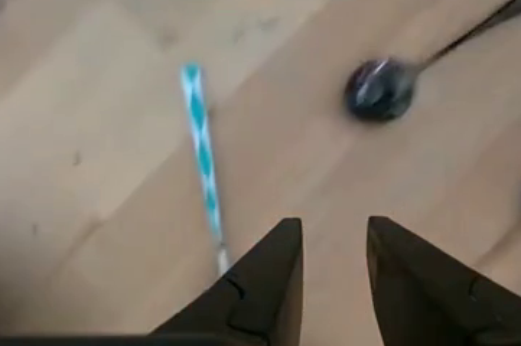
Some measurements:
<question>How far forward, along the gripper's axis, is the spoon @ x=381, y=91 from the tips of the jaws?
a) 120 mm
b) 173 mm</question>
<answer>b</answer>
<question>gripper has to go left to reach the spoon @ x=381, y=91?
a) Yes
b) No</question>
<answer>b</answer>
